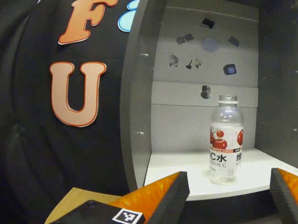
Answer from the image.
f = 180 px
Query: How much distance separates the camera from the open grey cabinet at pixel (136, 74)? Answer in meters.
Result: 0.270 meters, roughly.
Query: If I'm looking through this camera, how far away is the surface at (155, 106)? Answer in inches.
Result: Its depth is about 21.6 inches.
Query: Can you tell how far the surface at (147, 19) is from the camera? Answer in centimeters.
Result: It's about 27.5 centimeters away.
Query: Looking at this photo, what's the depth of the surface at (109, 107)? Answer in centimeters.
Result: About 71.4 centimeters from the camera.
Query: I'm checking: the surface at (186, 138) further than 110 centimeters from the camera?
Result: Nope
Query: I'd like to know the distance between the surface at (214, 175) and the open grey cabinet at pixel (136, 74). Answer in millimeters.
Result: They're about 253 millimeters apart.
